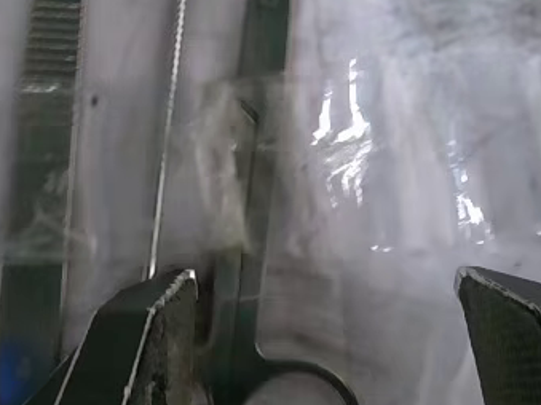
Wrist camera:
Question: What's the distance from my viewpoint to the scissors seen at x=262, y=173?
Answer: 110 mm

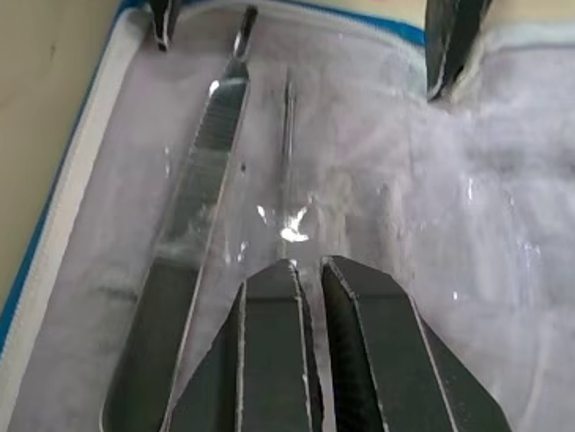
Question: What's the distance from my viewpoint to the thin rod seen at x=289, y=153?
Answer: 148 mm

